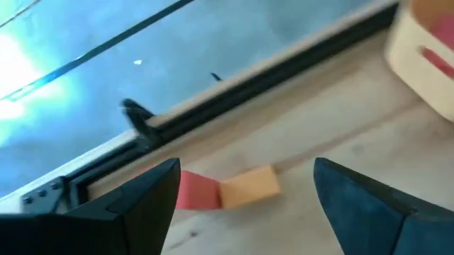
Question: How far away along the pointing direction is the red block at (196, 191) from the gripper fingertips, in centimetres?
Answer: About 6.7 cm along the axis.

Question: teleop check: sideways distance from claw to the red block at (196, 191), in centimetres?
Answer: 3.7 cm to the left, roughly.

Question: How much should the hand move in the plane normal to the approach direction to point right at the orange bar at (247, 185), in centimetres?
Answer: The gripper should go 1.0 cm to the right and 8.3 cm down.

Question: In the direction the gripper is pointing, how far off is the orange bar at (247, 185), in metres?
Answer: 0.110 m forward.

